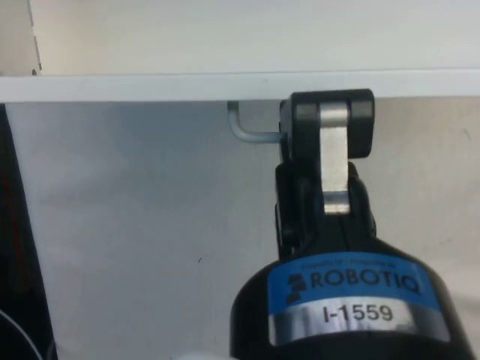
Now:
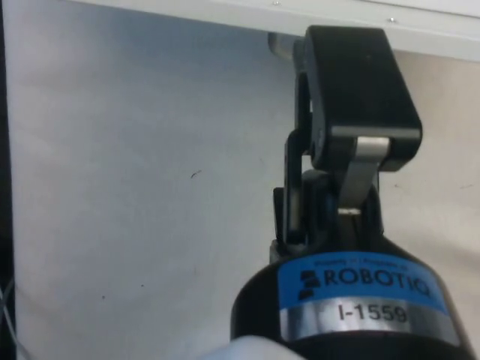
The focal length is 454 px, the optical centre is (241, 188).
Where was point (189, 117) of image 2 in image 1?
[187, 212]
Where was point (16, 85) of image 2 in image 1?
[34, 205]
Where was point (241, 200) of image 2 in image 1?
[244, 276]
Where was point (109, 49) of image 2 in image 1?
[110, 166]
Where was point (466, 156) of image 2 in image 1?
[438, 217]
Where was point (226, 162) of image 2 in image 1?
[226, 246]
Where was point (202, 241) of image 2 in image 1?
[215, 315]
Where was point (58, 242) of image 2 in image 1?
[89, 331]
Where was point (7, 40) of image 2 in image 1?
[21, 169]
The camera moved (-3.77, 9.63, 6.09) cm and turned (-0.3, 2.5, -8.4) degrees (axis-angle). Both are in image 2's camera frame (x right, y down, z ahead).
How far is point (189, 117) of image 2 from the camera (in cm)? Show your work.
Match in image 1: (187, 212)
Lens distortion: small
With the camera's turn undone = (187, 212) rotated by (0.3, -2.5, 8.4) degrees = (164, 200)
Shift in y = 200 - 117 = 83 px
Pixels from centre = 200 - 188 = 12 px
Depth = (focal length · move down - pixels from centre · move ahead) / shift = (454 · 9.63 - 12 · 6.09) / 83 = (4372.02 - 73.08) / 83 = 4298.94 / 83 = 51.8 cm
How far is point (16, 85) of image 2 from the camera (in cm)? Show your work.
Match in image 1: (34, 205)
Lens distortion: small
With the camera's turn undone = (34, 205) rotated by (0.3, -2.5, 8.4) degrees = (10, 170)
Shift in y = 170 - 85 = 85 px
Pixels from centre = 170 - 188 = -18 px
Depth = (focal length · move down - pixels from centre · move ahead) / shift = (454 · 9.63 - (-18) · 6.09) / 85 = (4372.02 - (-109.62)) / 85 = 4481.64 / 85 = 52.7 cm
